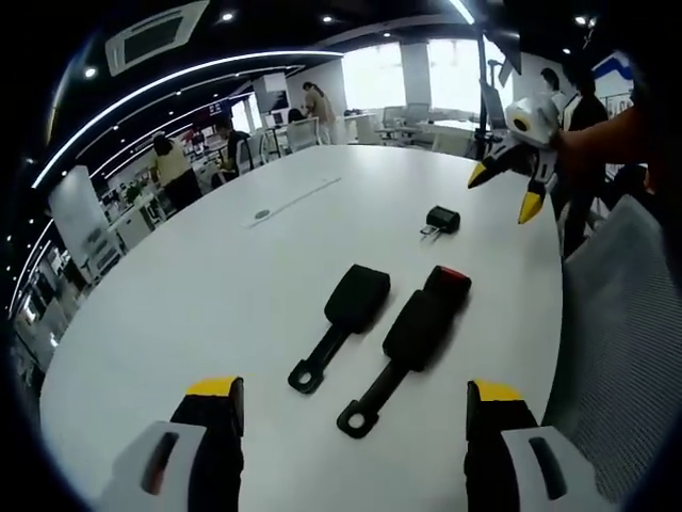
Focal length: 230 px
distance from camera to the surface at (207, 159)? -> Around 2.379 metres.
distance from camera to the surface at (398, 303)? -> Around 0.262 metres.
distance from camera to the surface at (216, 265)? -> Around 0.368 metres.
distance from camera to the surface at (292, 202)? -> Around 0.515 metres.
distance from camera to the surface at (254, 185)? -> Around 0.683 metres.
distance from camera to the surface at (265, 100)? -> Around 3.820 metres.
